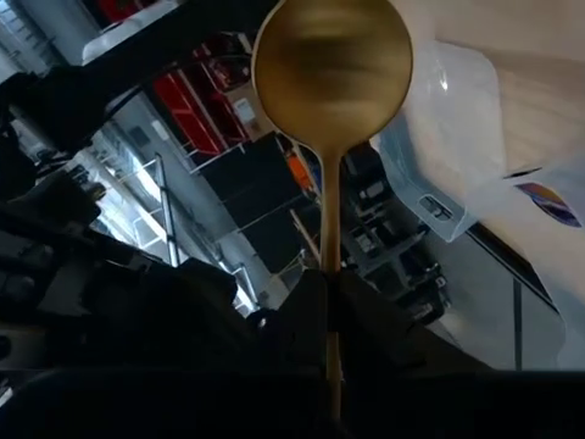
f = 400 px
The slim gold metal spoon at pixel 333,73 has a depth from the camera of 0.4 feet.
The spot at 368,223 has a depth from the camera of 14.3 feet.
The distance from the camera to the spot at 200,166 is 16.5 feet.
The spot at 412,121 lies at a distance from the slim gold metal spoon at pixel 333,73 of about 1.6 feet.
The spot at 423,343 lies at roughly 0.2 feet from the camera.
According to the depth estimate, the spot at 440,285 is 13.1 feet from the camera.
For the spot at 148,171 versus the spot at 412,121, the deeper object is the spot at 148,171.
